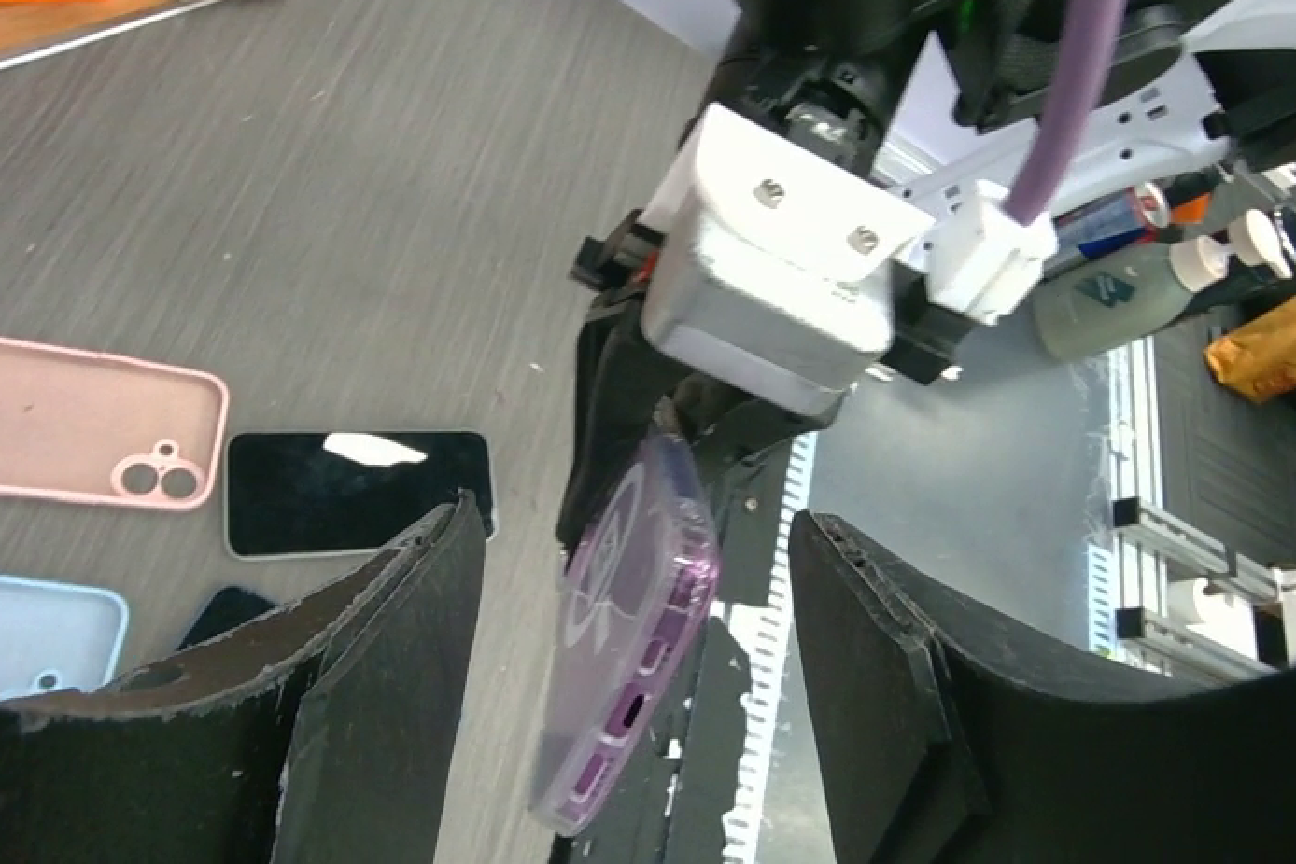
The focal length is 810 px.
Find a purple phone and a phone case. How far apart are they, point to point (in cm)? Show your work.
Purple phone: at (613, 639), depth ≈ 18.4 cm
Phone case: at (4, 417), depth ≈ 38.7 cm
Difference across the image ≈ 31.0 cm
Depth difference = 38.7 - 18.4 = 20.3 cm
Straight-line distance = √(difference across the image² + depth difference²) = √(31.0² + 20.3²) = 37.1 cm
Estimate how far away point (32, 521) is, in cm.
38.4
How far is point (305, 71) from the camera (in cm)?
52.2
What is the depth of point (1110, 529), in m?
0.801
